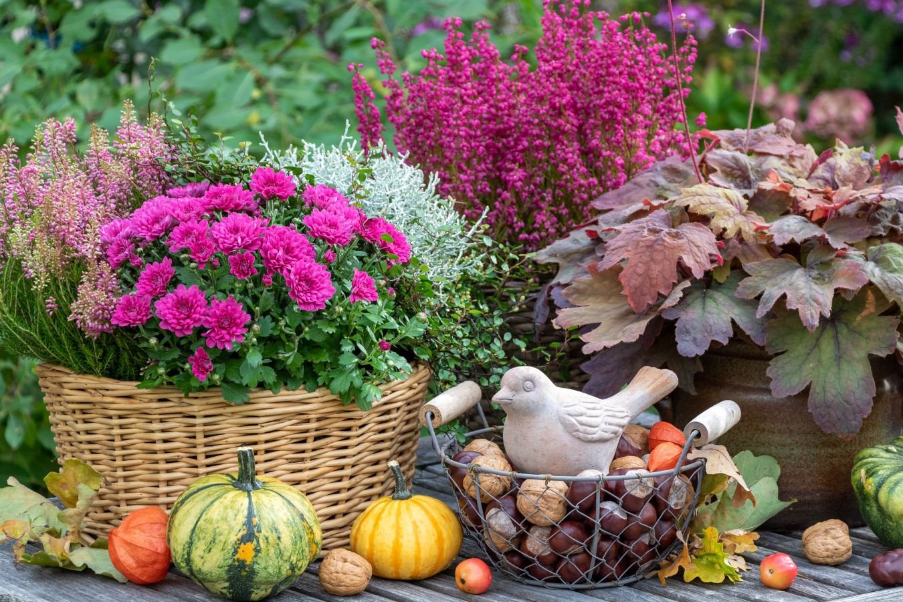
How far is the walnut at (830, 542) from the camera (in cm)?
244.1
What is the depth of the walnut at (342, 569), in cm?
237.1
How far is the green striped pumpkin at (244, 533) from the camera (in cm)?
233.4
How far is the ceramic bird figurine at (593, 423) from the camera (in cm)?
237.5
